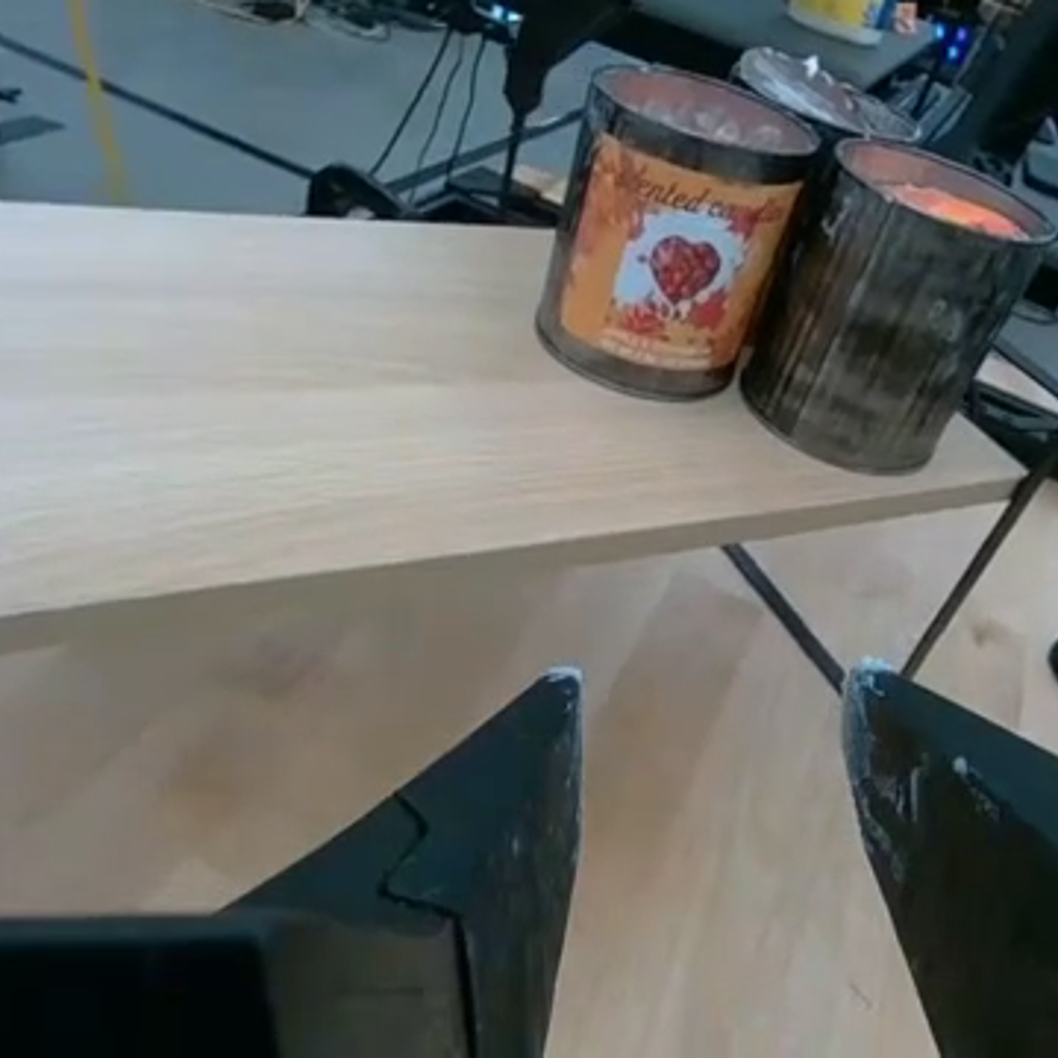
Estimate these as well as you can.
Question: check: width of the candle jar seen at (803, 251) < 3.9 cm?
Answer: nope

Question: wondering how long the candle jar seen at (803, 251) is
(in cm)
Answer: 11.0

Question: I want the one farther from the camera, the candle jar seen at (803, 251) or the wooden shelf seen at (113, 383).
Answer: candle jar

